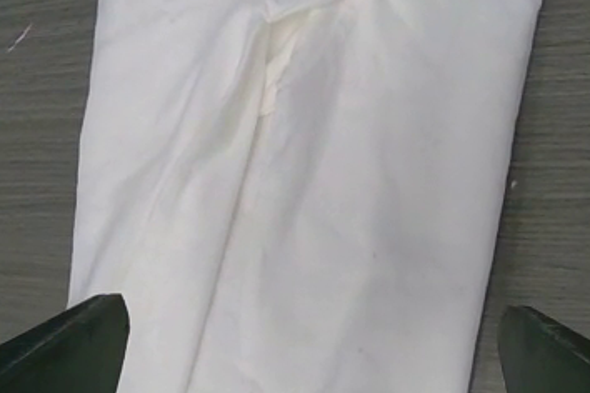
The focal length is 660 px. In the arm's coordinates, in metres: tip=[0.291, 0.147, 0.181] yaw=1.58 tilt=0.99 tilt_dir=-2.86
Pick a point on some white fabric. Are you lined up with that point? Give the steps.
White fabric: pixel (309, 65)
Going straight down, the gripper lands at: (448, 297)
Gap right in the picture ≈ -0.065 m
Gap up in the picture ≈ 0.112 m
Picture right, in the arm's axes = (cos(yaw), sin(yaw)) = (cos(1.58), sin(1.58)) = (-0.009, 1.000)
Picture up, in the arm's axes = (-sin(yaw), cos(yaw)) = (-1.000, -0.009)
Move = gap right · picture right + gap up · picture up = -0.065 · (-0.009, 1.000) + 0.112 · (-1.000, -0.009) = (-0.111, -0.066) m
Goal = tip + move = (0.291, 0.147) + (-0.111, -0.066) = (0.180, 0.081) m
Length of the move = √((-0.111)² + (-0.066)²) = 0.129 m
Lined up (within 0.02 m)? 0.129 ≥ 0.02, so no
